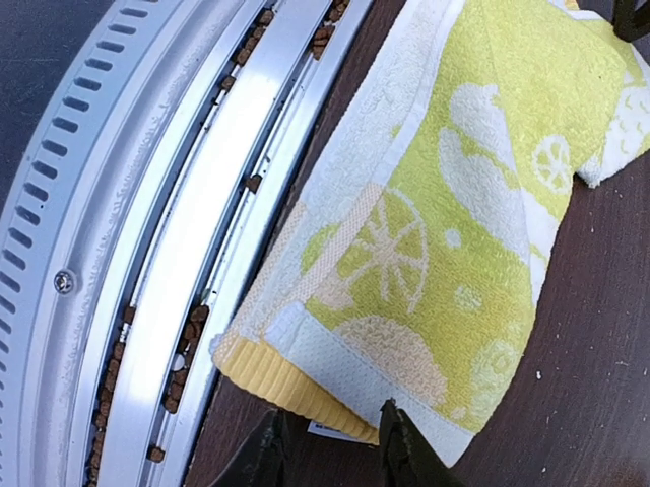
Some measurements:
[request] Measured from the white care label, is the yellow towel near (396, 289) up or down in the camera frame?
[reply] up
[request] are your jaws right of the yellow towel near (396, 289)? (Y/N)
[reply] N
